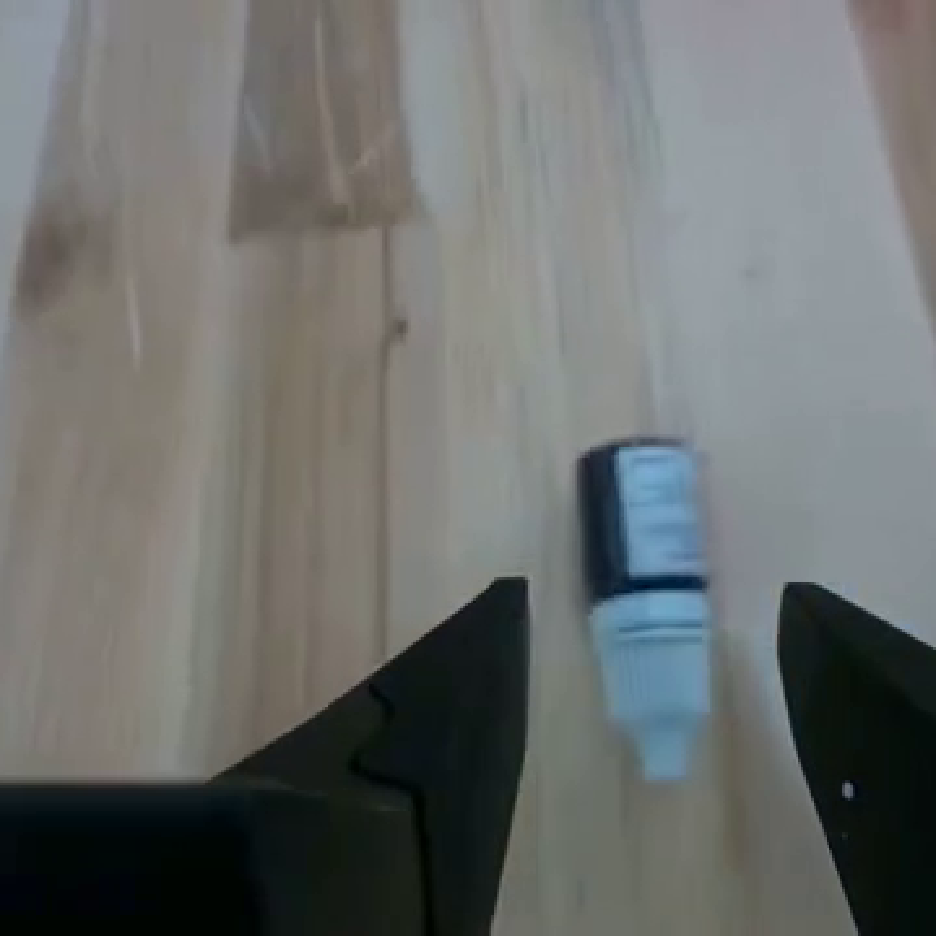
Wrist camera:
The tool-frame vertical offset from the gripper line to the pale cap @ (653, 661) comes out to 1.2 cm down.
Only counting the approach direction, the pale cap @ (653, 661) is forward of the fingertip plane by 0.8 cm.
